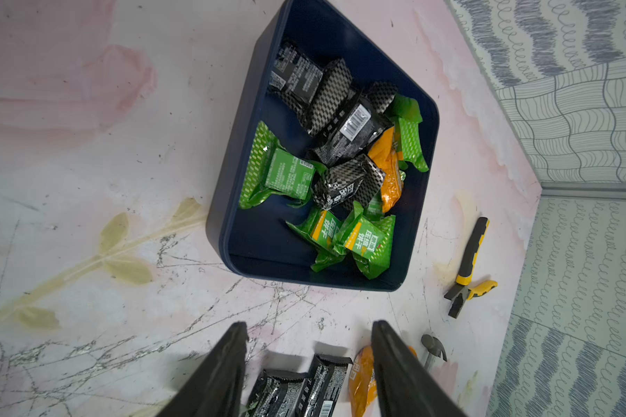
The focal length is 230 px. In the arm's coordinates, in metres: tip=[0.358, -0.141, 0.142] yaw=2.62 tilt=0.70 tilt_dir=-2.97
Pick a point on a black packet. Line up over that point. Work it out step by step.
Black packet: pixel (278, 387)
Going straight down, the gripper lands at: (230, 261)
Error right in the image ~ 0.037 m
Error up in the image ~ -0.111 m
Image right, in the arm's axes = (cos(yaw), sin(yaw)) = (cos(2.62), sin(2.62)) = (-0.867, 0.498)
Image up, in the arm's axes = (-sin(yaw), cos(yaw)) = (-0.498, -0.867)
Move = error right * image right + error up * image up = 0.037 * (-0.867, 0.498) + (-0.111) * (-0.498, -0.867) = (0.023, 0.115) m
New position = tip + move = (0.358, -0.141) + (0.023, 0.115) = (0.381, -0.026) m
Distance to move = sqrt(0.023**2 + 0.115**2) = 0.117 m
Lined up to begin with (within 0.02 m)? 0.117 >= 0.02, so no
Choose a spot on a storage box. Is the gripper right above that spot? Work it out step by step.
Storage box: pixel (259, 249)
Going straight down, the gripper lands at: (230, 261)
Error right in the image ~ 0.025 m
Error up in the image ~ 0.006 m
Image right, in the arm's axes = (cos(yaw), sin(yaw)) = (cos(2.62), sin(2.62)) = (-0.867, 0.498)
Image up, in the arm's axes = (-sin(yaw), cos(yaw)) = (-0.498, -0.867)
Move = error right * image right + error up * image up = 0.025 * (-0.867, 0.498) + 0.006 * (-0.498, -0.867) = (-0.025, 0.007) m
New position = tip + move = (0.358, -0.141) + (-0.025, 0.007) = (0.333, -0.134) m
Distance to move = sqrt((-0.025)**2 + 0.007**2) = 0.026 m
Lined up (within 0.02 m)? 0.026 >= 0.02, so no
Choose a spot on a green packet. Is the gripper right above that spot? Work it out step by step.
Green packet: pixel (320, 226)
Going straight down, the gripper lands at: (230, 261)
Error right in the image ~ 0.074 m
Error up in the image ~ 0.025 m
Image right, in the arm's axes = (cos(yaw), sin(yaw)) = (cos(2.62), sin(2.62)) = (-0.867, 0.498)
Image up, in the arm's axes = (-sin(yaw), cos(yaw)) = (-0.498, -0.867)
Move = error right * image right + error up * image up = 0.074 * (-0.867, 0.498) + 0.025 * (-0.498, -0.867) = (-0.077, 0.015) m
New position = tip + move = (0.358, -0.141) + (-0.077, 0.015) = (0.281, -0.126) m
Distance to move = sqrt((-0.077)**2 + 0.015**2) = 0.078 m
Lined up (within 0.02 m)? 0.078 >= 0.02, so no
